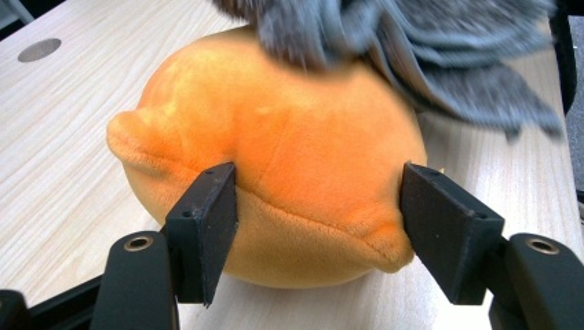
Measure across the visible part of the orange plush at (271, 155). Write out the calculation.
Physical size ≈ 7.6 cm
Endpoints: (234, 275), (298, 69)
Apparent size = √((298 - 234)² + (275 - 69)²) = 216 px
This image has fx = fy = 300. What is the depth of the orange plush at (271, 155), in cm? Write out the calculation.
Distance = focal length × physical size / apparent size = 300 × 7.6 / 216 = 10.6 cm
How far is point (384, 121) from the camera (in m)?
0.105
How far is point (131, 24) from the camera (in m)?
0.361
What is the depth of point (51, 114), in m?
0.272
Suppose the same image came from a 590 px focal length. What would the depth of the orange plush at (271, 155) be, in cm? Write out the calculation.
Distance = focal length × physical size / apparent size = 590 × 7.6 / 216 = 20.8 cm
